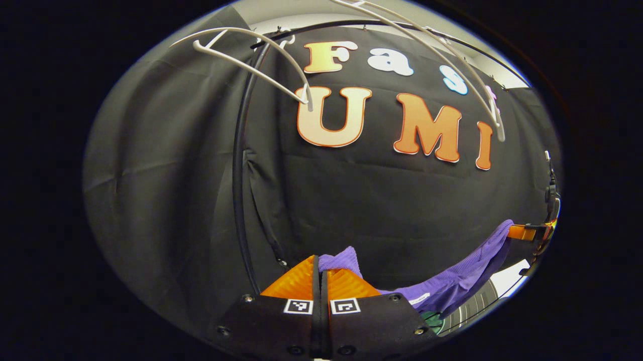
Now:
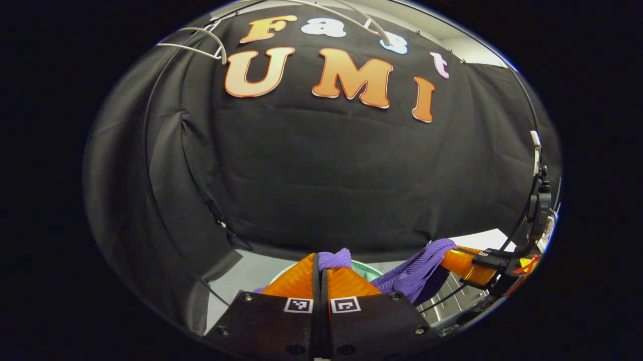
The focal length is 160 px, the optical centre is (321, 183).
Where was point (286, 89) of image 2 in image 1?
[365, 141]
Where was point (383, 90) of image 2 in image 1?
[454, 143]
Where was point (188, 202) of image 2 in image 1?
[252, 244]
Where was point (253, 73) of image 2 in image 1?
[330, 118]
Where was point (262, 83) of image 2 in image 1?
[342, 133]
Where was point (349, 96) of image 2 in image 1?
[427, 152]
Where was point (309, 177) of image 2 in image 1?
[383, 230]
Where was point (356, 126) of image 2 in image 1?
[430, 182]
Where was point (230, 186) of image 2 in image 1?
[299, 231]
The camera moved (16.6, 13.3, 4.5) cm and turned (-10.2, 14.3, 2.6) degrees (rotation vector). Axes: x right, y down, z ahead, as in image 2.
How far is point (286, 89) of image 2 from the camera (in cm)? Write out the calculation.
Match in image 1: (365, 141)
Lens distortion: too large to triangulate
Depth: about 53.4 cm
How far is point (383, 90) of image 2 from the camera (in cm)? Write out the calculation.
Match in image 1: (454, 143)
Lens distortion: too large to triangulate
Depth: about 55.1 cm
